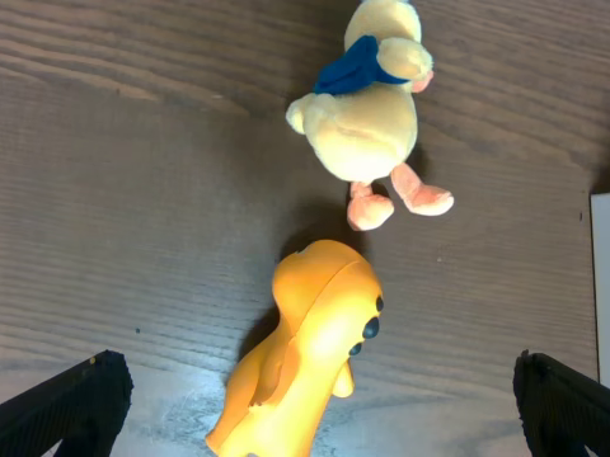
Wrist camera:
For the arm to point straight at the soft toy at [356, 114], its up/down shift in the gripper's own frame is 1.1in up.
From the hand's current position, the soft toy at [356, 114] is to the right.
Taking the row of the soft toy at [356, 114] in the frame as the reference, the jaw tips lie below it.
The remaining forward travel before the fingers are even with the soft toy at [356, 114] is 6.5in.
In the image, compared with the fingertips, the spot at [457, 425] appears lower.
